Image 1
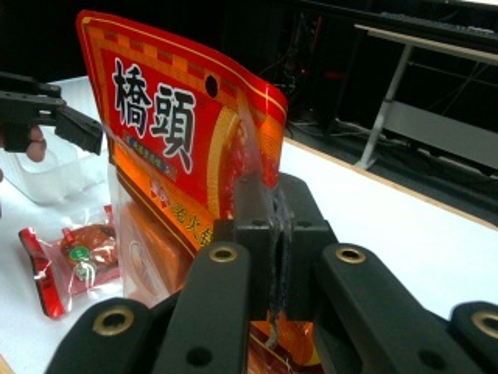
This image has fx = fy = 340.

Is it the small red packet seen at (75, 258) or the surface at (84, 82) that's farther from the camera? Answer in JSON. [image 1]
{"result": "surface at (84, 82)"}
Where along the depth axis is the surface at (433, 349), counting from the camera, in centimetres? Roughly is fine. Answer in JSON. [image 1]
{"result_cm": 5}
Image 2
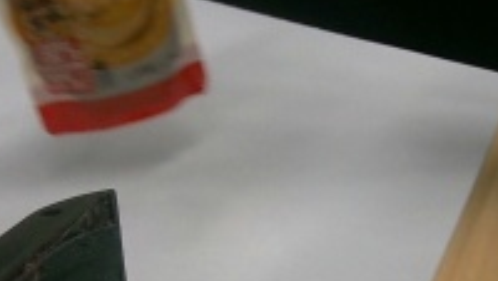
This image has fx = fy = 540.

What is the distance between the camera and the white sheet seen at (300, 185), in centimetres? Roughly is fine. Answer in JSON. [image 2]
{"result_cm": 34}
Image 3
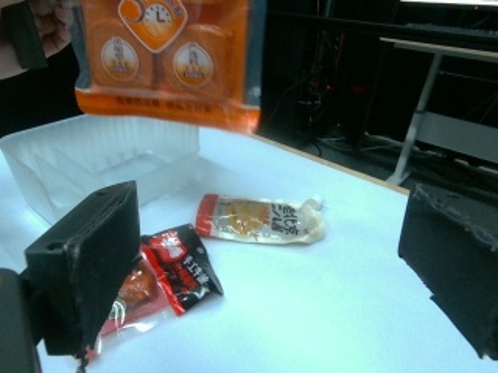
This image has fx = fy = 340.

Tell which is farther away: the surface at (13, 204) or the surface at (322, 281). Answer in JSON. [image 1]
{"result": "surface at (13, 204)"}
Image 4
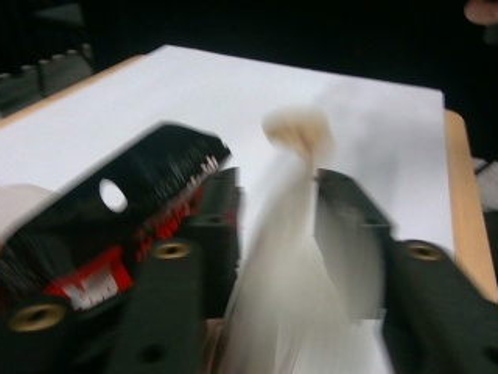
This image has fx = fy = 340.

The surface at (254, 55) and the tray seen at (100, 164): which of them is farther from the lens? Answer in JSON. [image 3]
{"result": "tray seen at (100, 164)"}
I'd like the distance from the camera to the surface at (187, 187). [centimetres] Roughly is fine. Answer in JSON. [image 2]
{"result_cm": 33}
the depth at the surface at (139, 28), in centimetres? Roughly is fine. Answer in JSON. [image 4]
{"result_cm": 141}
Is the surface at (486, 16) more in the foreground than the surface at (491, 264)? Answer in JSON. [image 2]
{"result": false}
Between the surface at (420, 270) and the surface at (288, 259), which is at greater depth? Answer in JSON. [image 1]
{"result": "surface at (420, 270)"}
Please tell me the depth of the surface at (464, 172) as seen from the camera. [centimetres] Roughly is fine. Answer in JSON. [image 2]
{"result_cm": 36}
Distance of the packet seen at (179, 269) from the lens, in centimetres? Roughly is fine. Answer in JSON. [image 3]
{"result_cm": 35}
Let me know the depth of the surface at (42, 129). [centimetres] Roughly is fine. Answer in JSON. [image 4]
{"result_cm": 40}
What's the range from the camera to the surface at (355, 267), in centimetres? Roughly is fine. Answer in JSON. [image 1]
{"result_cm": 7}
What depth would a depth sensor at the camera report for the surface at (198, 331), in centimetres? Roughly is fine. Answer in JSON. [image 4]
{"result_cm": 5}
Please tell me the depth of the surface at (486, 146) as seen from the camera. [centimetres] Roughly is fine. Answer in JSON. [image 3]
{"result_cm": 159}
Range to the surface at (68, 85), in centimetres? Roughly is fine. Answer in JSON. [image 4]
{"result_cm": 201}
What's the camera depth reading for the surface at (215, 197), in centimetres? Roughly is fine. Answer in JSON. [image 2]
{"result_cm": 33}
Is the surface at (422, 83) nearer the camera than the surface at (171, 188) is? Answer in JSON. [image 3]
{"result": false}
